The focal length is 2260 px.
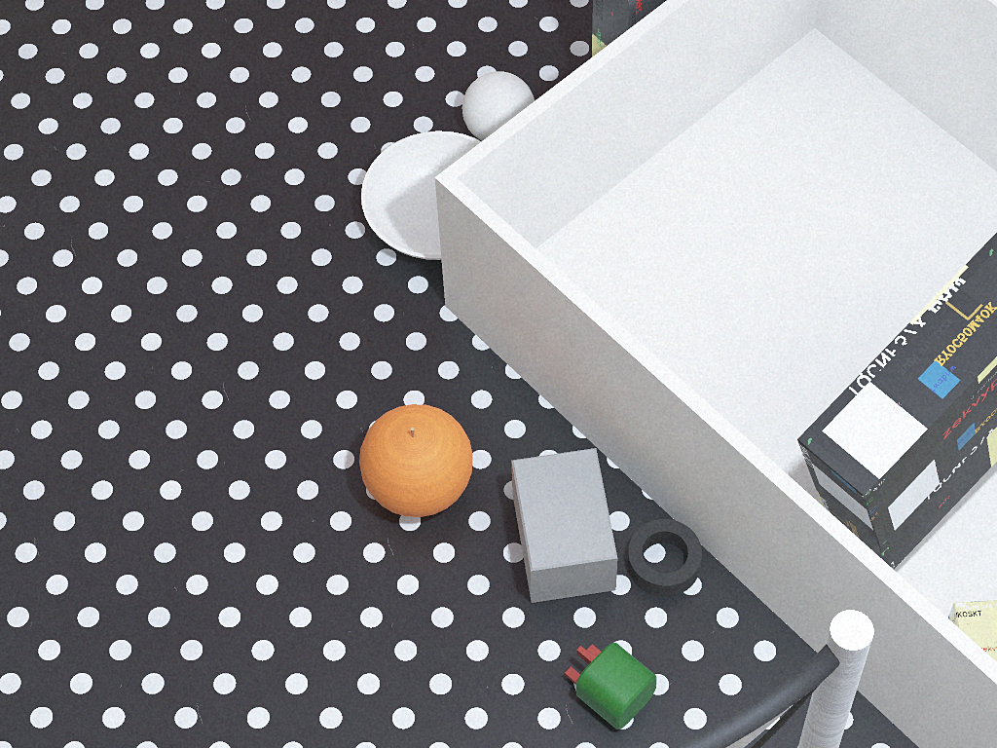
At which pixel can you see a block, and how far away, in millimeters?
[564, 525], 1544 millimeters

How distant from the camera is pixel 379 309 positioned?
1698mm

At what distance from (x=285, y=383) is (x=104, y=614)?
0.716ft

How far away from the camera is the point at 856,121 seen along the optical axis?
1.770 m

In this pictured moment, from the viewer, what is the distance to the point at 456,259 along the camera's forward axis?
1618mm

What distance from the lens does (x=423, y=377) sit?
65.68 inches

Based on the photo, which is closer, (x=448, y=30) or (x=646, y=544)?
(x=646, y=544)

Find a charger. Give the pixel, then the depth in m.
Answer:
(612, 683), 1.505 m

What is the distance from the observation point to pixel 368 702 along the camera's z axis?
5.063 feet

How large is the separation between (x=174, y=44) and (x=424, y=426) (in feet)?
1.478

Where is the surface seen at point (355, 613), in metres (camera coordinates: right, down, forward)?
(-0.099, 0.167, 1.576)

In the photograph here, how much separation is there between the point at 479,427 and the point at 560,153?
8.15 inches

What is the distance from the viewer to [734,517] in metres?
1.516

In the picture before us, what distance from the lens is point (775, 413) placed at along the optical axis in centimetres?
164.3

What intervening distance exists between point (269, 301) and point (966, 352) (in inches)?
21.76

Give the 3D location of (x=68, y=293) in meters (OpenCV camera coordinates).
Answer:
(-0.325, -0.061, 1.711)

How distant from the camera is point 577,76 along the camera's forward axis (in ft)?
5.217

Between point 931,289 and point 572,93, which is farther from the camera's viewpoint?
point 931,289

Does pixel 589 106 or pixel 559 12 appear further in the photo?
pixel 559 12
